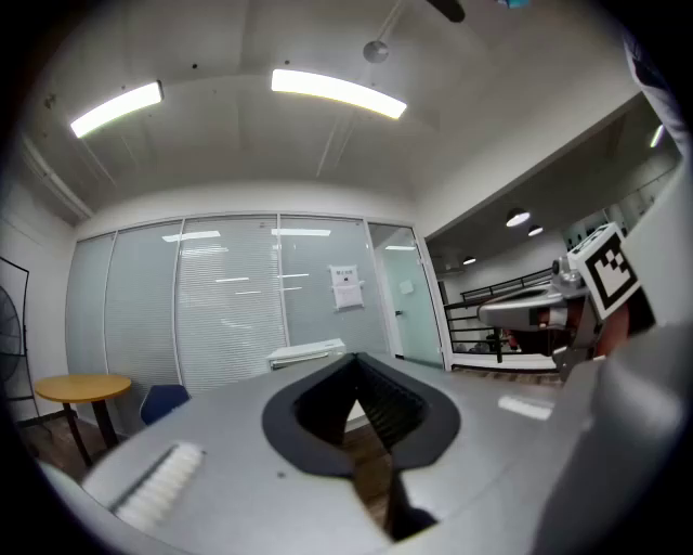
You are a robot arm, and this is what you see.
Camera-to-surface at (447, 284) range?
611 centimetres
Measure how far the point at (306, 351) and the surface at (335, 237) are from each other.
138 centimetres
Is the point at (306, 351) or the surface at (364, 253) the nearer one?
the point at (306, 351)
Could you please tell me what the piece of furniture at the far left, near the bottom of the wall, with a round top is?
It is a small table with a yellowish wooden top.
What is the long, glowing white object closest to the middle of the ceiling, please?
A ceiling light
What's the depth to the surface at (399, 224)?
231 centimetres
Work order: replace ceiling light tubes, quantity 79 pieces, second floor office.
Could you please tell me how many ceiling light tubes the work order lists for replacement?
The work order lists 79 pieces.
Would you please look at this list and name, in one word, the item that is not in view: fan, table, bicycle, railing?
Bicycle
